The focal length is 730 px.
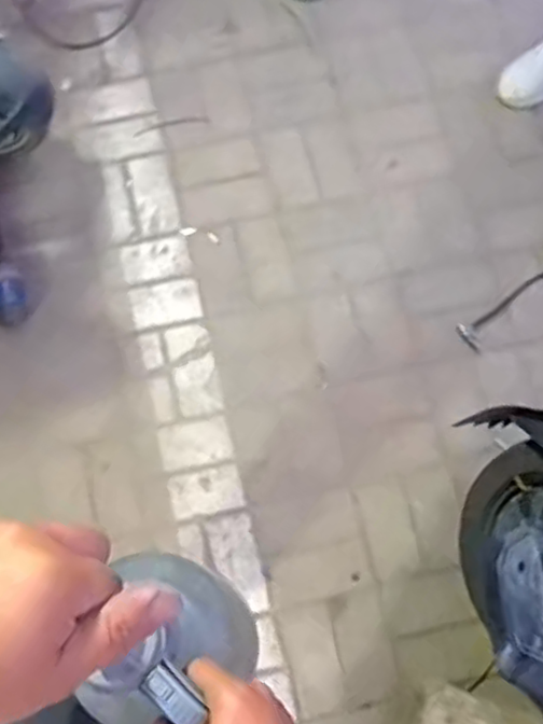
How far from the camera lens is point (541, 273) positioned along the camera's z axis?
1.566m

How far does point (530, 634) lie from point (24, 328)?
106.7 cm

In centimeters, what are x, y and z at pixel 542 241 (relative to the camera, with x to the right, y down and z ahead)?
(55.4, -24.3, 158.6)

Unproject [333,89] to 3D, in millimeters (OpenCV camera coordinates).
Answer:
(132, -593, 1677)

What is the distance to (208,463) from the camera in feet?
4.597

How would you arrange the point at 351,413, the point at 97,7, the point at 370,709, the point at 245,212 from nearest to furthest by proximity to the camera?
the point at 370,709 → the point at 351,413 → the point at 245,212 → the point at 97,7

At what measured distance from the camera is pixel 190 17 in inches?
68.22

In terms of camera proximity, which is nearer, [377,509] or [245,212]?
[377,509]

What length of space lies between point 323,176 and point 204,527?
0.777 metres

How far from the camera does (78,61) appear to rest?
1642 mm

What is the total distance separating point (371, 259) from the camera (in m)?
1.537

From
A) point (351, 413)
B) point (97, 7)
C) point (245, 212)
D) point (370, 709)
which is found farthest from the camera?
point (97, 7)

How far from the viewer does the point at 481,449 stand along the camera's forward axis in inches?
53.64

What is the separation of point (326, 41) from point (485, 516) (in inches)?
43.58

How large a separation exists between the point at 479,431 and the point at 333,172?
62.8 cm

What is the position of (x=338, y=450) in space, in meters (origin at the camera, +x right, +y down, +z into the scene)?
(0.125, 0.168, 1.383)

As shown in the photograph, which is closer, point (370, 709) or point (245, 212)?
point (370, 709)

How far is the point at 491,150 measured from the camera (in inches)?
63.38

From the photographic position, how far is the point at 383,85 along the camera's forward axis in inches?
65.59

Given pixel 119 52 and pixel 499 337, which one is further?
pixel 119 52

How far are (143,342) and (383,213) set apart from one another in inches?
22.00

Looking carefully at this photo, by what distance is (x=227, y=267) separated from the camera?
1.535m

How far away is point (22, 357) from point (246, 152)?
650 mm
